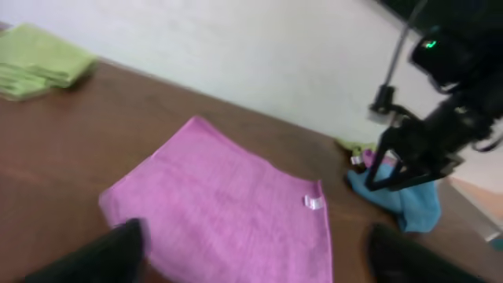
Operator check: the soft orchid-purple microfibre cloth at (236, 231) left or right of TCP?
The soft orchid-purple microfibre cloth at (236, 231)? left.
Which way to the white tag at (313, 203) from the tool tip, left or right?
Right, judging by the image.
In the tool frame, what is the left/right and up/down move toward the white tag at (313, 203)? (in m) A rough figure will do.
The in-plane displacement from the gripper axis to the white tag at (313, 203) amounts to 0.11 m to the right and 0.25 m down.
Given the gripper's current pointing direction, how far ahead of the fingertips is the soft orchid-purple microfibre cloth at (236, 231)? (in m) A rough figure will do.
Something like 0.19 m.
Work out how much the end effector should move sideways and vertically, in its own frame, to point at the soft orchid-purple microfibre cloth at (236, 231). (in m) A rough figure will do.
It's 0.02 m to the left and 0.19 m down.
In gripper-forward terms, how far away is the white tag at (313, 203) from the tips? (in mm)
Something like 314 mm.
